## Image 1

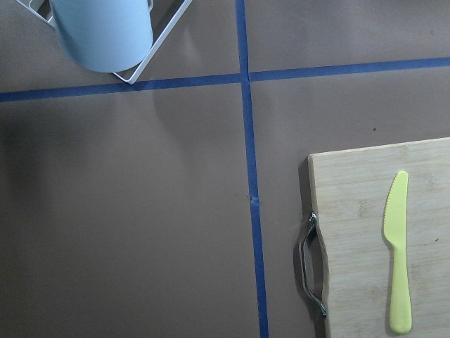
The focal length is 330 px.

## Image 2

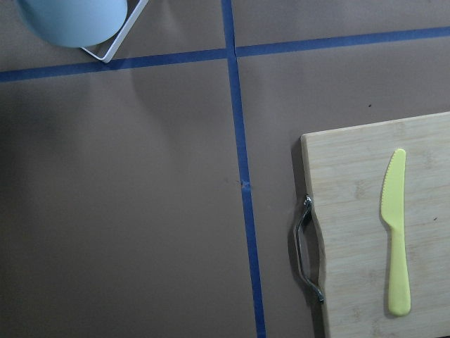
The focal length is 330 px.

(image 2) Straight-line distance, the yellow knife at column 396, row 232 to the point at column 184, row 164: 9.0 inches.
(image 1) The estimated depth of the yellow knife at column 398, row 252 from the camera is 13.7 inches.
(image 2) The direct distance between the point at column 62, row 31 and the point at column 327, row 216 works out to 10.9 inches.
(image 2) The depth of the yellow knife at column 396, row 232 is 13.2 inches.
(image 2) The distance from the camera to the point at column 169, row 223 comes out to 13.4 inches.
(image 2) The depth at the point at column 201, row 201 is 13.3 inches.
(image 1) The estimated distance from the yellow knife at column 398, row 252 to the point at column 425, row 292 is 2.2 inches.
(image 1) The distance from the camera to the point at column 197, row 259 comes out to 14.3 inches.
